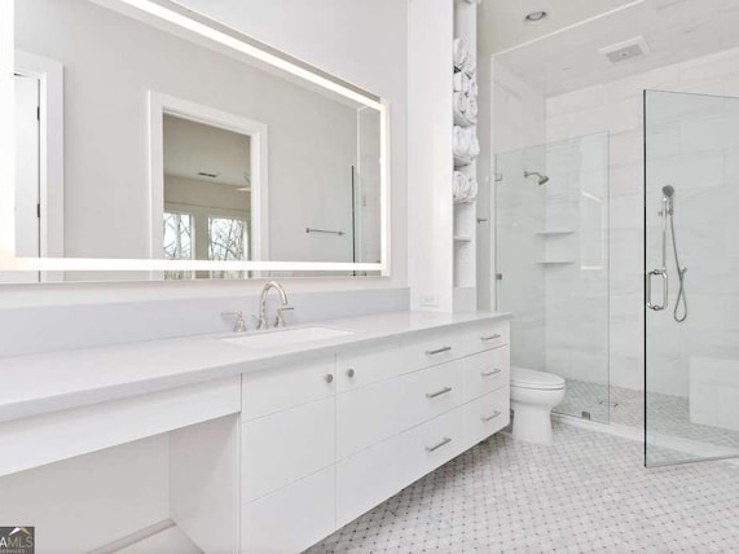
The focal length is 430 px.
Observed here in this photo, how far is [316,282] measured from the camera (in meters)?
2.11

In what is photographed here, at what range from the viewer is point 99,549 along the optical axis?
138cm

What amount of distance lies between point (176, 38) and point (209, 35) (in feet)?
0.44

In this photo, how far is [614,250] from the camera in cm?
354

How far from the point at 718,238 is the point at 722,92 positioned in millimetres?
1434

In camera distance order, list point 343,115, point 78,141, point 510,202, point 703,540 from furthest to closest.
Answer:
point 510,202 → point 343,115 → point 703,540 → point 78,141

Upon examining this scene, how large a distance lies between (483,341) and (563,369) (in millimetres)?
1370

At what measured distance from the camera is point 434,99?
2.56 metres

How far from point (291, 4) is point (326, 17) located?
0.23 m

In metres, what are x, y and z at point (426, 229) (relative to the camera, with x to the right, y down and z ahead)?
(0.34, -0.28, 2.58)

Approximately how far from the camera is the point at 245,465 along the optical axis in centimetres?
118

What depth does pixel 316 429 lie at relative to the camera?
4.46 feet

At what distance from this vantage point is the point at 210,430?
129 centimetres

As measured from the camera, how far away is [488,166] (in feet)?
10.6

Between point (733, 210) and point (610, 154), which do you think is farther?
point (610, 154)

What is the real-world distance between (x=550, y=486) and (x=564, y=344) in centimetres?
139

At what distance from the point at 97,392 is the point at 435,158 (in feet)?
6.95

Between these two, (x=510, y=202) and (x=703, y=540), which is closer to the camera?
(x=703, y=540)

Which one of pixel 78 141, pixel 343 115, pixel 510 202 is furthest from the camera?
pixel 510 202

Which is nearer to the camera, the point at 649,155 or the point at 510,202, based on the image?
the point at 649,155

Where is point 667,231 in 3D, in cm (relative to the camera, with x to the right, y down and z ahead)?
(166, -26, 243)

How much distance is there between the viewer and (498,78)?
11.0ft

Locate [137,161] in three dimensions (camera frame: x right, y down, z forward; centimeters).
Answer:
(-79, -40, 148)
